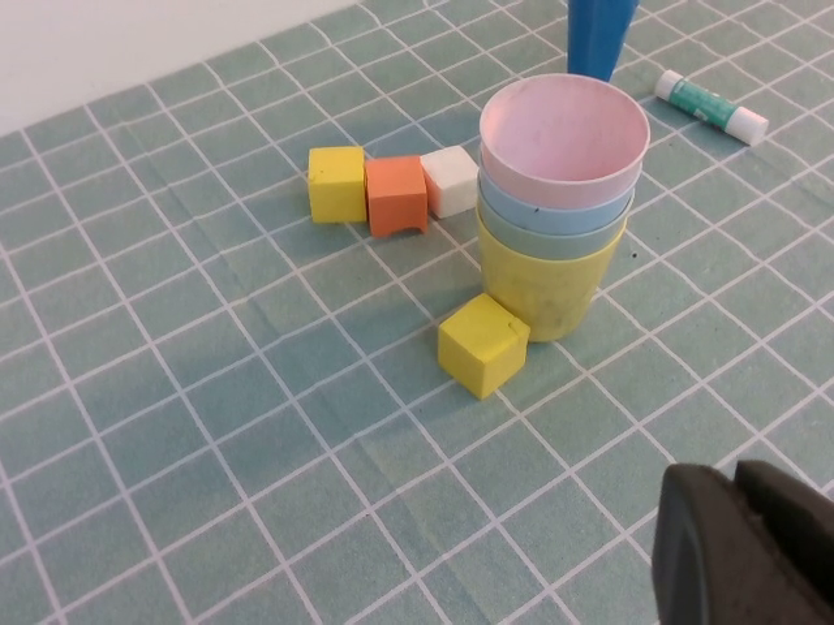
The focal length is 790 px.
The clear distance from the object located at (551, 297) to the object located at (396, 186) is 3.2 inches.
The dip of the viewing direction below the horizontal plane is 50°.
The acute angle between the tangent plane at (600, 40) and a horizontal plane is 78°.
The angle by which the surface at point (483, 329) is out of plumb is 89°.
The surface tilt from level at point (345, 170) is 0°.
